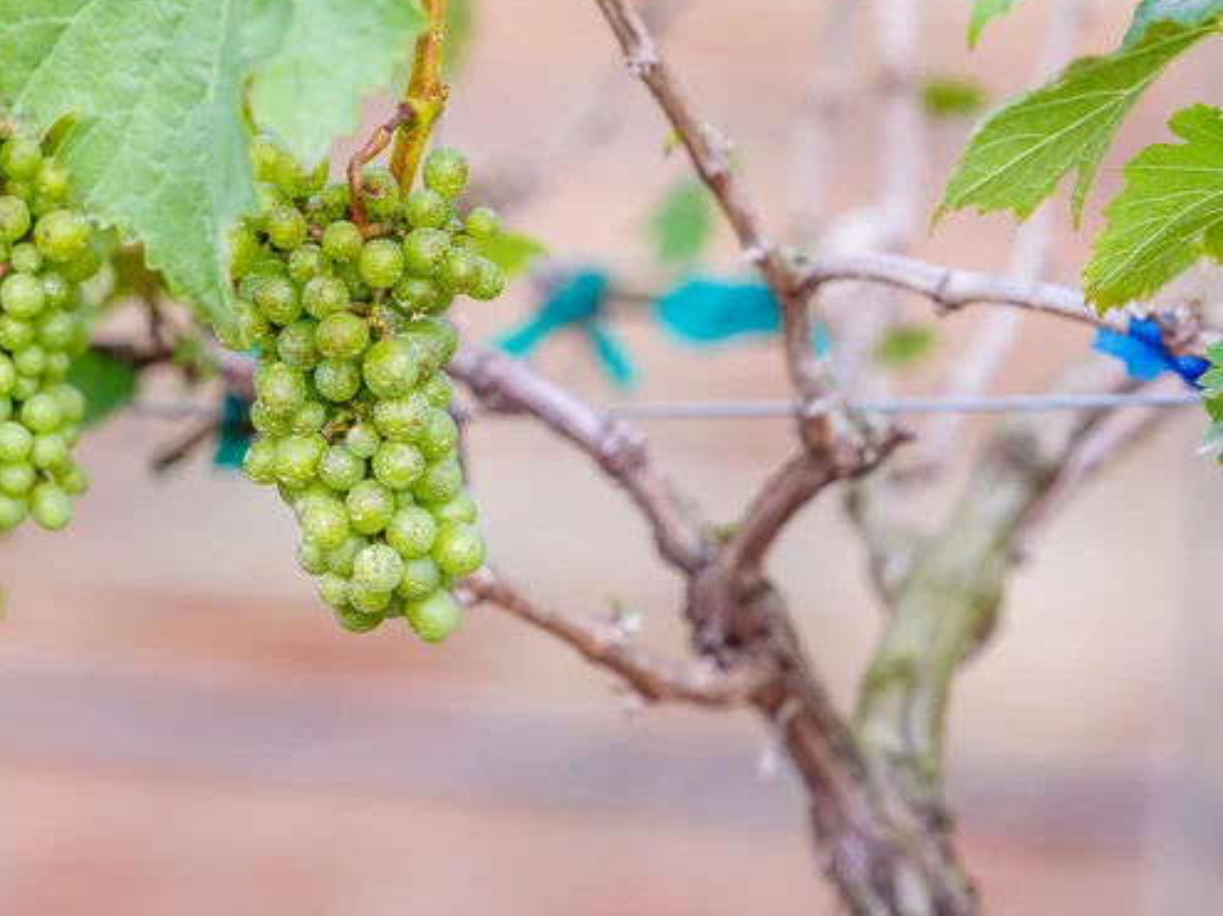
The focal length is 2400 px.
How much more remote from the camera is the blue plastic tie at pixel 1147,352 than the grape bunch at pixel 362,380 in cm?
around 11.0 cm
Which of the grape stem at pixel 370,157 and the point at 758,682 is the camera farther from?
the point at 758,682
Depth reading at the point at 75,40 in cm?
around 61.2 cm
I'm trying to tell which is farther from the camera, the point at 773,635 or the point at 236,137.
the point at 773,635
